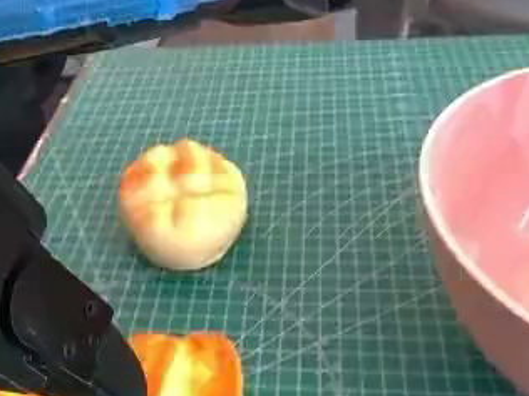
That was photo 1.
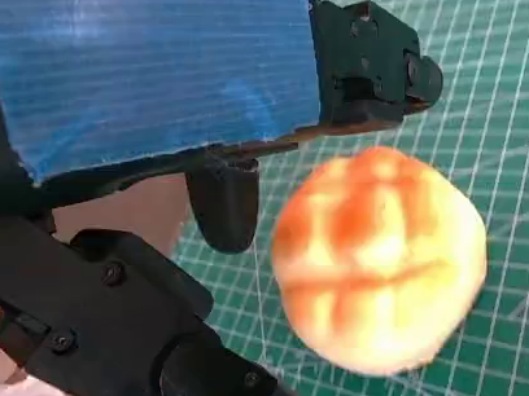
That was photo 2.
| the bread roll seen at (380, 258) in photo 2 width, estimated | 0.071 meters |
